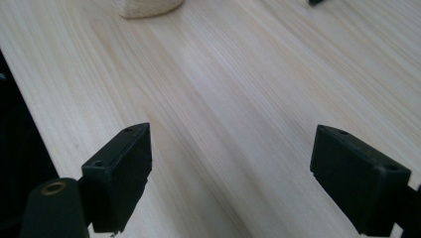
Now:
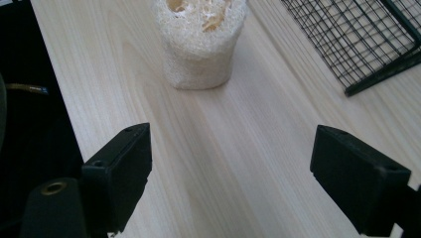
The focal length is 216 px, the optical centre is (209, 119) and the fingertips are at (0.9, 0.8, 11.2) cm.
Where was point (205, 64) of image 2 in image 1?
out of view
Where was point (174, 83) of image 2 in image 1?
[122, 12]
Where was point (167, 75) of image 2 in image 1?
[113, 4]
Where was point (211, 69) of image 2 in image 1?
out of view
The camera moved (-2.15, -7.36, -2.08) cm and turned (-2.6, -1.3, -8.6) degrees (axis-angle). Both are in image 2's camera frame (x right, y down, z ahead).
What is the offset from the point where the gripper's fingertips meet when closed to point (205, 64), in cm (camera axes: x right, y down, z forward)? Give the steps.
In image 1: out of view, so can't triangulate
Depth by eye ≈ 15.7 cm
Right of the camera = (x - centre x) * depth / focal length = (205 - 209) * 15.7 / 216 = -0.3 cm
Down from the camera = (y - centre y) * depth / focal length = (64 - 119) * 15.7 / 216 = -4.0 cm
Offset = (right, down, depth) - fingertips = (-0.3, -4.0, 15.7) - (0.9, 0.8, 11.2) = (-1.2, -4.8, 4.5) cm
Between the fingers? no
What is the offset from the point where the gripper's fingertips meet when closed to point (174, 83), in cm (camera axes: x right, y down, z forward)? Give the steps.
In image 1: (122, 12)
Lens distortion: small
With the camera's turn undone = (122, 12) rotated by (2.6, 1.3, 8.6) degrees = (143, -11)
Parallax in y = -11 - 83 = -94 px
Pixels from centre = -11 - 119 = -130 px
Depth = (focal length * move down - pixels from centre * move ahead) / parallax = (216 * (-7.36) - (-130) * (-2.08)) / (-94) = (-1589.76 - 270.4) / (-94) = -1860.16 / (-94) = 19.8 cm
Right of the camera = (x - centre x) * depth / focal length = (174 - 209) * 19.8 / 216 = -3.2 cm
Down from the camera = (y - centre y) * depth / focal length = (83 - 119) * 19.8 / 216 = -3.3 cm
Offset = (right, down, depth) - fingertips = (-3.2, -3.3, 19.8) - (0.9, 0.8, 11.2) = (-4.1, -4.1, 8.6) cm
Between the fingers? no
